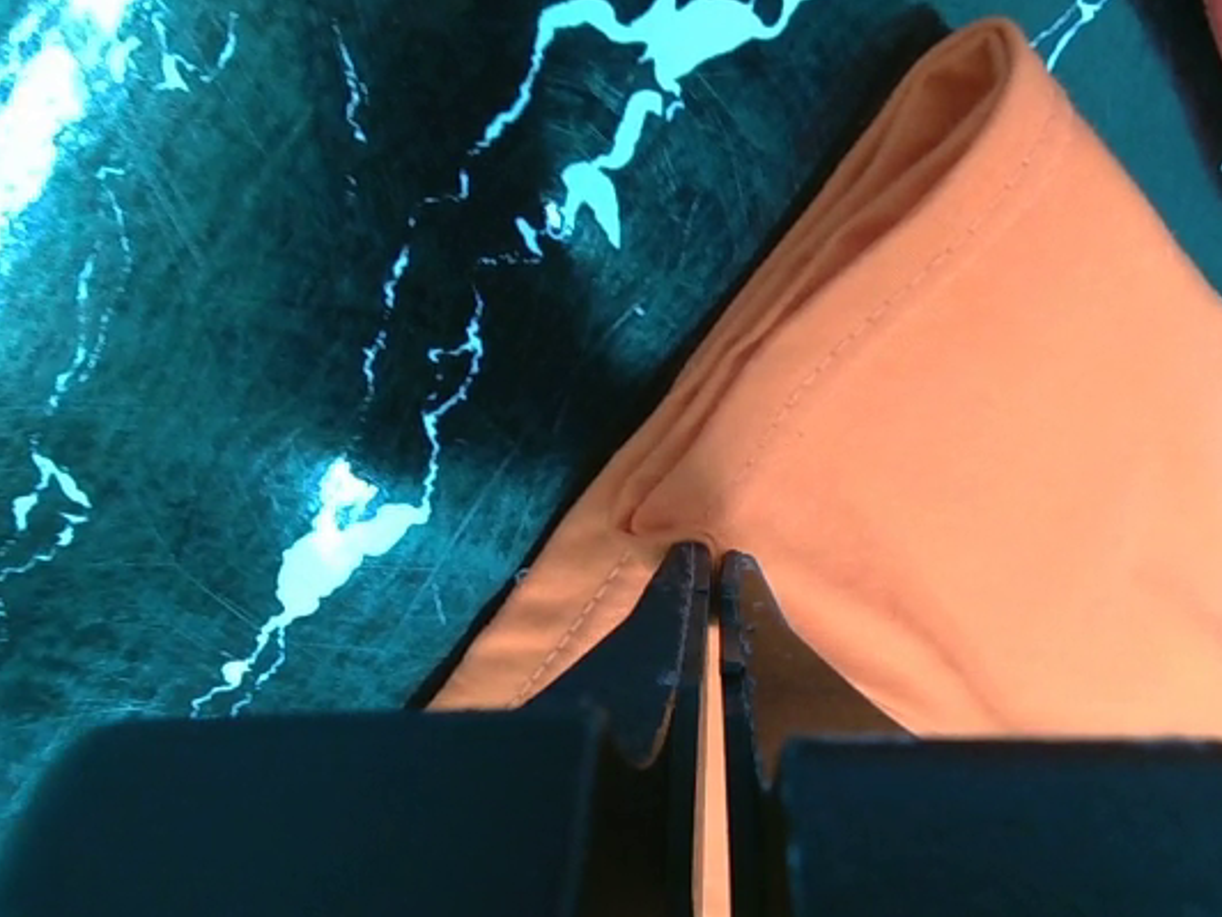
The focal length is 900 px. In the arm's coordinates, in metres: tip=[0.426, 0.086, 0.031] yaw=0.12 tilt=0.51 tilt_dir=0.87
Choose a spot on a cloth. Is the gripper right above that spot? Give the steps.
Cloth: at (1014, 472)
Spot straight below the gripper: (699, 546)
Error right in the image ≈ 0.070 m
Error up in the image ≈ -0.001 m
Image right, in the arm's axes = (cos(yaw), sin(yaw)) = (cos(0.12), sin(0.12)) = (0.993, 0.120)
Image up, in the arm's axes = (-sin(yaw), cos(yaw)) = (-0.120, 0.993)
Move = error right · image right + error up · image up = 0.070 · (0.993, 0.120) + (-0.001) · (-0.120, 0.993) = (0.070, 0.007) m
Target = tip + move = (0.426, 0.086) + (0.070, 0.007) = (0.496, 0.093) m
Length of the move = √(0.070² + 0.007²) = 0.070 m
Lined up (within 0.02 m)? 0.070 ≥ 0.02, so no
